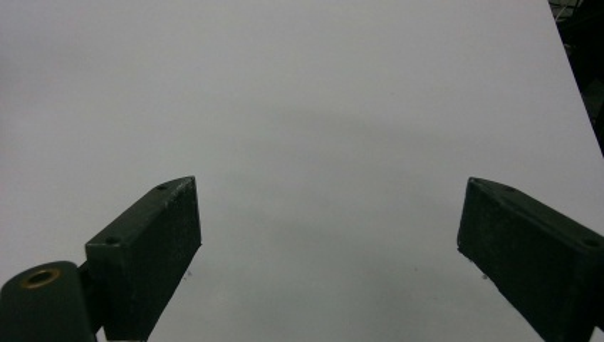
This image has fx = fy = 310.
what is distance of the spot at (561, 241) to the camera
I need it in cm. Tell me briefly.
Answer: The spot at (561, 241) appears at a camera distance of 6.2 centimeters.
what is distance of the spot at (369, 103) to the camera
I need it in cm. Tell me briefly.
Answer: The spot at (369, 103) appears at a camera distance of 17.7 centimeters.
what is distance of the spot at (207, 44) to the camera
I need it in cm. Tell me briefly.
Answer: The spot at (207, 44) appears at a camera distance of 20.5 centimeters.
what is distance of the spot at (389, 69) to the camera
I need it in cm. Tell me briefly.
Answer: The spot at (389, 69) appears at a camera distance of 19.4 centimeters.
